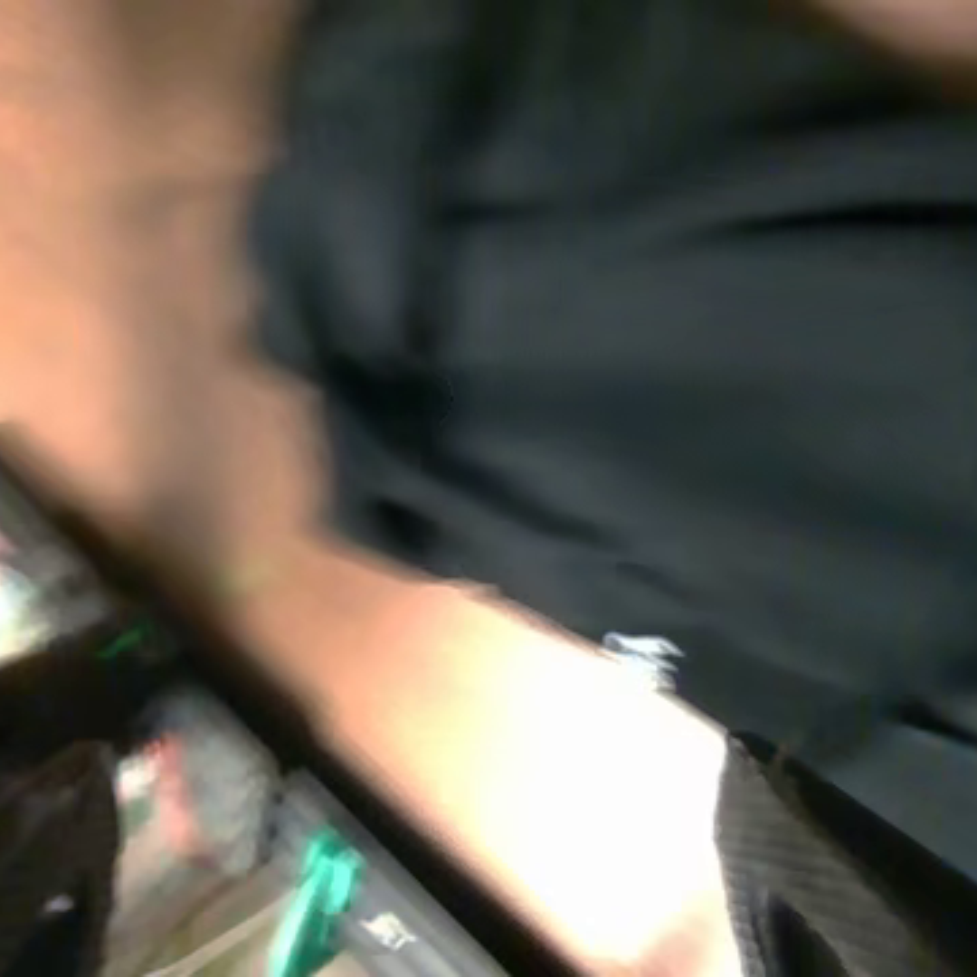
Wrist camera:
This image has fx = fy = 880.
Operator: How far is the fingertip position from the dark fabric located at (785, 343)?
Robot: Around 118 millimeters to the dark fabric located at (785, 343).
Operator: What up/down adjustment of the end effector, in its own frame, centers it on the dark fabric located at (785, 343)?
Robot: The up/down offset of the dark fabric located at (785, 343) from the tool axis, in the gripper's own frame, is 27 millimeters up.
